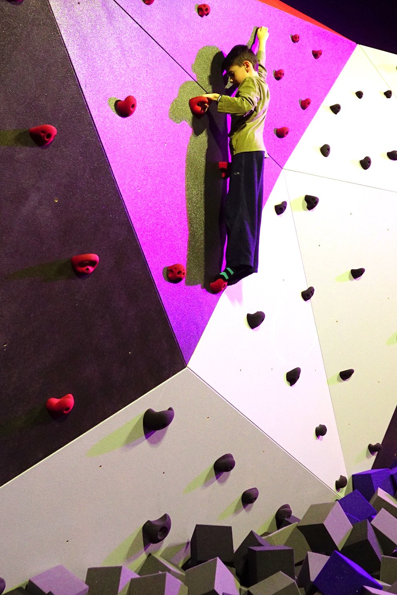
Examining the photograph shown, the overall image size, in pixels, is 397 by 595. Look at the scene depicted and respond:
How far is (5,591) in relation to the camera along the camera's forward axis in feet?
6.52

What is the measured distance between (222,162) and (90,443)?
4.47ft

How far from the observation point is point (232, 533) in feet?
8.25

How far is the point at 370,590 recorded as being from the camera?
2.00m

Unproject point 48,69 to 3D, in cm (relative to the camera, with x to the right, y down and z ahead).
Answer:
(-54, -82, 208)

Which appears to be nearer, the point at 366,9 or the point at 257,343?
the point at 257,343

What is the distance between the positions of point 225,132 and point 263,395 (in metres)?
1.26

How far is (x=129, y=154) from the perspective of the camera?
2.34 meters

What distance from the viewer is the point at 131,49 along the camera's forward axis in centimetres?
237

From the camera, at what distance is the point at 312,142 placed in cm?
321

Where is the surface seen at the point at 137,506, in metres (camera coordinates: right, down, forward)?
(-0.24, 0.82, 2.35)

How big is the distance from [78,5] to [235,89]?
0.83 meters

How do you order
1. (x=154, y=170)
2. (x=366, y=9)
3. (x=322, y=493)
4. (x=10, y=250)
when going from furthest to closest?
(x=366, y=9) > (x=322, y=493) > (x=154, y=170) > (x=10, y=250)

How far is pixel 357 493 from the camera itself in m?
2.94

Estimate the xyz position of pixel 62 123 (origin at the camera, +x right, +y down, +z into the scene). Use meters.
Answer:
(-0.50, -0.64, 2.12)

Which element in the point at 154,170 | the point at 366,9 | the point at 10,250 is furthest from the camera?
the point at 366,9

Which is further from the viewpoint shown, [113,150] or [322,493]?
[322,493]

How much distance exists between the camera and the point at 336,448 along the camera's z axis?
319 centimetres

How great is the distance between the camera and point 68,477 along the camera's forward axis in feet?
7.03

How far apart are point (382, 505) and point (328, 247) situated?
1.32 m

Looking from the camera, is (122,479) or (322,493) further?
(322,493)

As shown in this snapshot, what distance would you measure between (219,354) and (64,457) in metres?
0.83

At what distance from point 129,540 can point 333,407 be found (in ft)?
4.49
